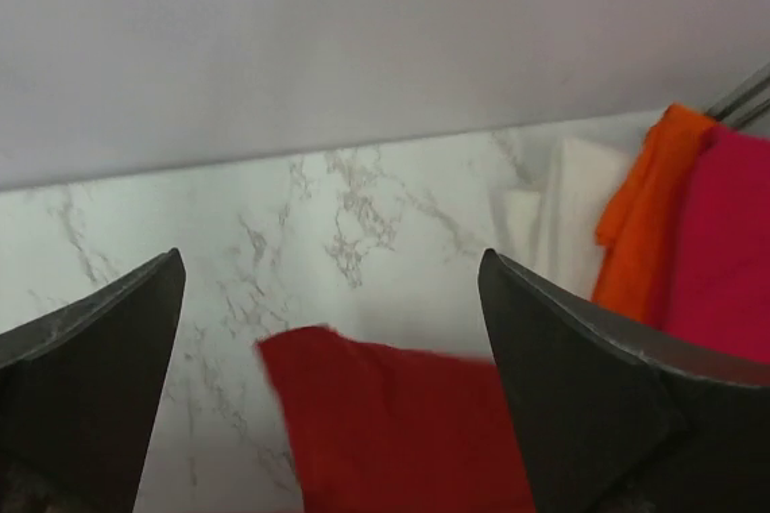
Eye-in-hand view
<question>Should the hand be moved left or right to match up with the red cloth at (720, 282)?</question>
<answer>right</answer>
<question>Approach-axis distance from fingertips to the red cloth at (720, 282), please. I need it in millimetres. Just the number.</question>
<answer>91</answer>
